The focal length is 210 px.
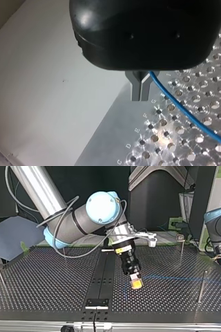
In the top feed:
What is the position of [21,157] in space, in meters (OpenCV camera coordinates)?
(-0.486, 0.406, 1.168)

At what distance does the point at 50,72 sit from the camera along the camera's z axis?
1.459 m

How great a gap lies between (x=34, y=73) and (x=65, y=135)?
611mm

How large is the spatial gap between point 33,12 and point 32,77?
0.828 m

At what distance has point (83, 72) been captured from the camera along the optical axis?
132.2 centimetres

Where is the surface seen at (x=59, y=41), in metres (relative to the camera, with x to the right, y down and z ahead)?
(-0.381, -0.305, 1.603)

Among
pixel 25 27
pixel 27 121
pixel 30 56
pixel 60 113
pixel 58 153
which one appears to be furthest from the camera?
pixel 25 27

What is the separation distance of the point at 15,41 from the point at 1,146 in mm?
974

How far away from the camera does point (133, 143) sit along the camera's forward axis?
0.229 metres

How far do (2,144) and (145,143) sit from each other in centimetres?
129.2

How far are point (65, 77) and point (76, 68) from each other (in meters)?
0.088

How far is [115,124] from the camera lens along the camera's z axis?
252 mm

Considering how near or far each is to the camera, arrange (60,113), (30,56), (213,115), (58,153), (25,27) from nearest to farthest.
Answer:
(213,115)
(58,153)
(60,113)
(30,56)
(25,27)

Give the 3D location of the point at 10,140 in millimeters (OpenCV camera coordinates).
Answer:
(-586, 340, 1268)

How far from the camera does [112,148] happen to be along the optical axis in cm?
23.6

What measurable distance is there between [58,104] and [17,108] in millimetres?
322

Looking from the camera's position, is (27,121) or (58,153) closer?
(58,153)

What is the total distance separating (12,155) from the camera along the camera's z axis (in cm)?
120.0

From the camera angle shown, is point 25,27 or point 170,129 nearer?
point 170,129

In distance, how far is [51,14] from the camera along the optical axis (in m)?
1.871

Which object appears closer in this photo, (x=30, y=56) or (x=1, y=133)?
(x=1, y=133)

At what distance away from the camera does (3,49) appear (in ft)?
6.251

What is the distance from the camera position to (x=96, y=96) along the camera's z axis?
1175 mm
